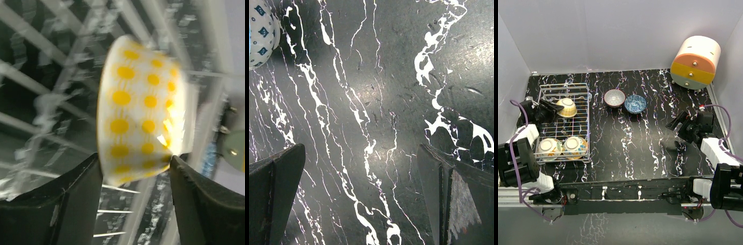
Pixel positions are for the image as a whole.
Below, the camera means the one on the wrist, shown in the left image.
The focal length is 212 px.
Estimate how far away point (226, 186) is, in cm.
92.0
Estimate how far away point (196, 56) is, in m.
0.449
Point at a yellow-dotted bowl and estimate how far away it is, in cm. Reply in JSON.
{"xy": [142, 102], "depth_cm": 12.7}
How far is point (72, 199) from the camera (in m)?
0.077
